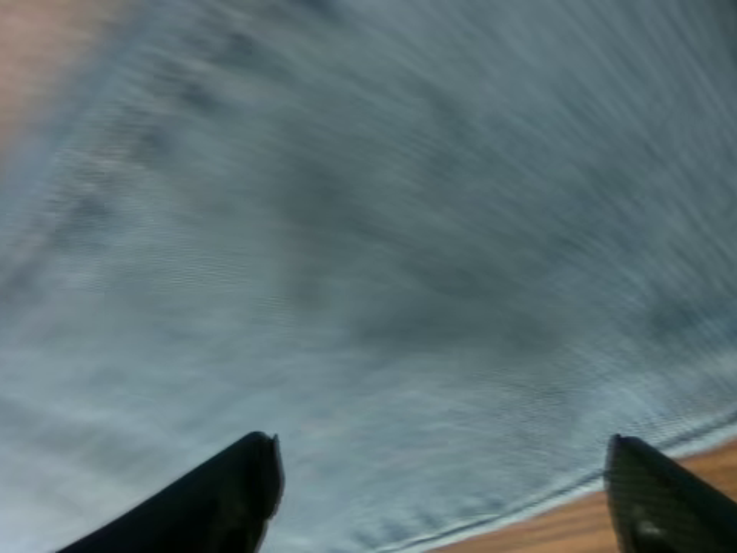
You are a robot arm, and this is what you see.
gripper advance to level with the pale grey garment seen at x=439, y=237 (inches) = 0.7
alignment offset from the tool axis to the pale grey garment seen at x=439, y=237 (inches; count right and up as positive) = [+0.0, +1.5]
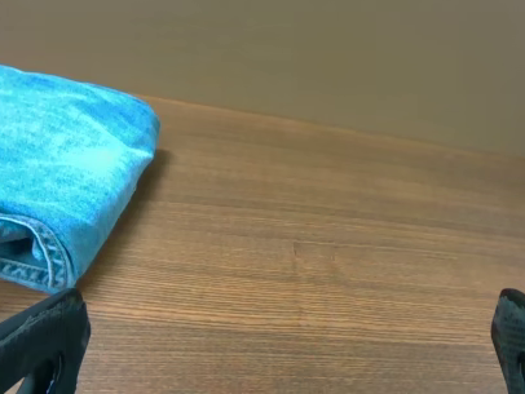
gripper advance to level with the denim seen at x=18, y=149 (inches) = 9.2
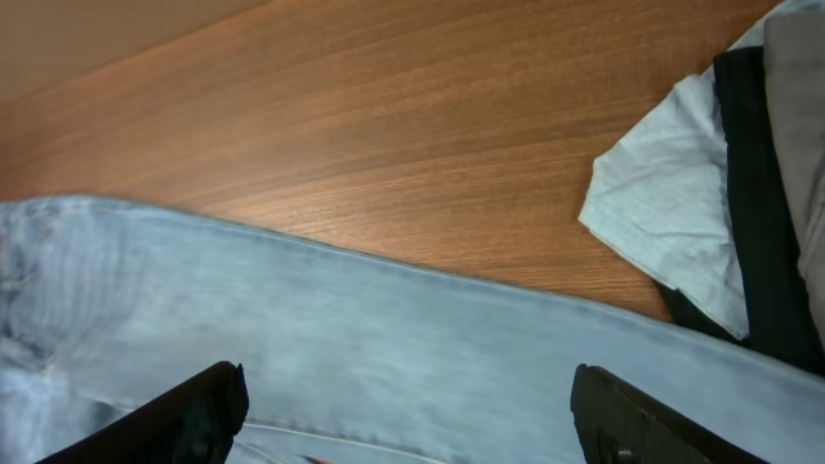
gripper advance to level with the pale grey cloth seen at x=794, y=31 (inches) = 9.0
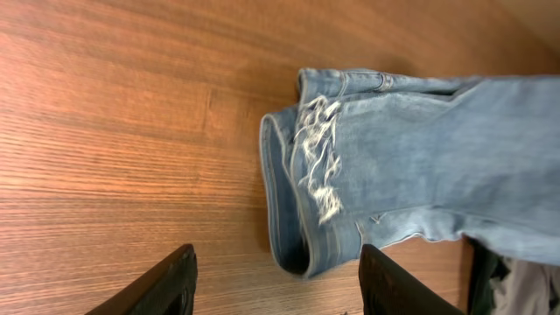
gripper advance to level with the denim seen at x=405, y=157 (inches) = 8.8
